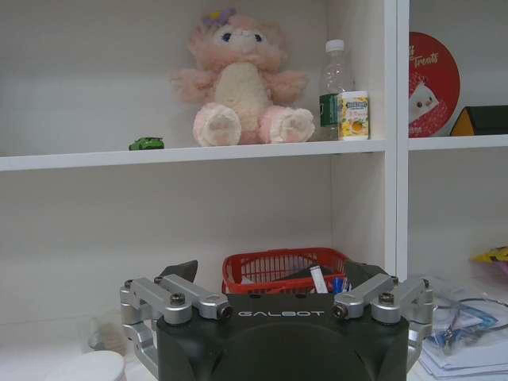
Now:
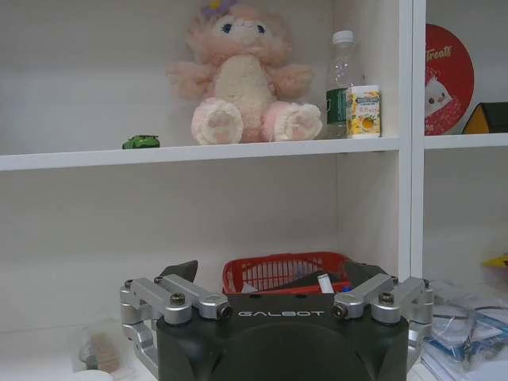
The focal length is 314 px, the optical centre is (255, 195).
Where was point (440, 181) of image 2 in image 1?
[429, 180]
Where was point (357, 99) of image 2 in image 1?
[347, 104]
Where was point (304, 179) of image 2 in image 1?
[300, 179]
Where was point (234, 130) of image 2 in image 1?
[233, 133]
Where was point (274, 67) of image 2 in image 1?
[270, 74]
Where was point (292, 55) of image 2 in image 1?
[288, 62]
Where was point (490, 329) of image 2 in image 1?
[472, 319]
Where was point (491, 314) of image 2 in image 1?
[474, 305]
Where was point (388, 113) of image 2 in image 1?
[376, 116]
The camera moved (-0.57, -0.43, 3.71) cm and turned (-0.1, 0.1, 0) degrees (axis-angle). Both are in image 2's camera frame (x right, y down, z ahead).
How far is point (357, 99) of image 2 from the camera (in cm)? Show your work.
Same point in image 1: (347, 104)
Lens distortion: small
With the camera's turn undone = (347, 104) rotated by (0.1, -0.1, 0) degrees = (346, 103)
Disparity in x = 346 − 357 = -11 px
Pixels from centre = 346 − 255 = 91 px
Depth = (focal length × move right − pixels from centre × move ahead) ÷ disparity = (314 × (-0.57) − 91 × 3.71) ÷ (-11) = (-178.98 − 337.61) ÷ (-11) = -516.59 ÷ (-11) = 47.0 cm
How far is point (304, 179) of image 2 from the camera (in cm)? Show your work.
Same point in image 1: (300, 179)
Lens distortion: small
With the camera's turn undone = (300, 179) rotated by (0.1, -0.1, 0) degrees = (299, 178)
Disparity in x = 299 − 304 = -5 px, too small to triangulate
Estimated depth ≈ 67.5 cm
